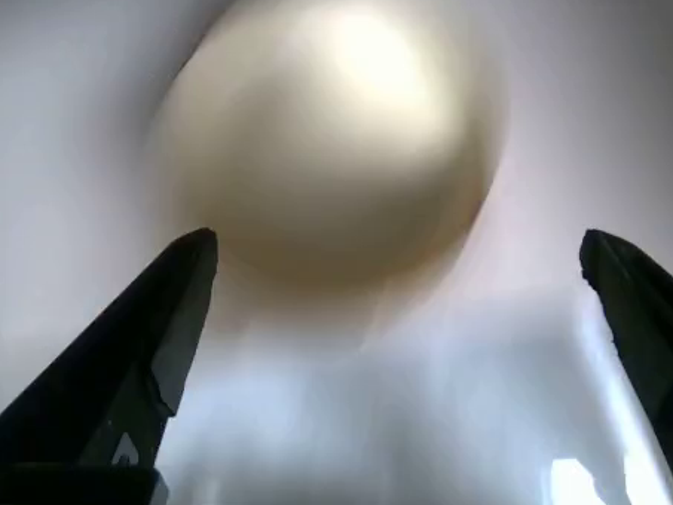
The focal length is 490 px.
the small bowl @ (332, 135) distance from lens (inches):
9
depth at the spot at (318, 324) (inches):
8
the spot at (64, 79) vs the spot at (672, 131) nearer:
spot at (672, 131)
